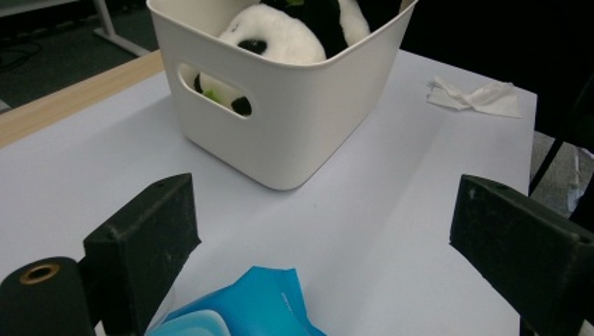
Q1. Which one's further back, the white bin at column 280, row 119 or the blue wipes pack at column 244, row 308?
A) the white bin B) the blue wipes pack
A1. A) the white bin

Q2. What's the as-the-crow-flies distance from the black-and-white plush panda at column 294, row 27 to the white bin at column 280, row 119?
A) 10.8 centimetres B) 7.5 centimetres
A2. A) 10.8 centimetres

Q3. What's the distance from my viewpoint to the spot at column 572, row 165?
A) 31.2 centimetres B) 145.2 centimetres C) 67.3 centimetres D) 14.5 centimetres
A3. B) 145.2 centimetres

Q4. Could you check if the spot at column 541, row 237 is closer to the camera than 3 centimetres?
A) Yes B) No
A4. B) No

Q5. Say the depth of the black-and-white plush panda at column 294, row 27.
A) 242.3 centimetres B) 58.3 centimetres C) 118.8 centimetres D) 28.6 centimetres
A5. D) 28.6 centimetres

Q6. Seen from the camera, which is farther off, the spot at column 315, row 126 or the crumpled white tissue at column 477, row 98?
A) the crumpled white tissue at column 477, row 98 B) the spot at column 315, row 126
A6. A) the crumpled white tissue at column 477, row 98

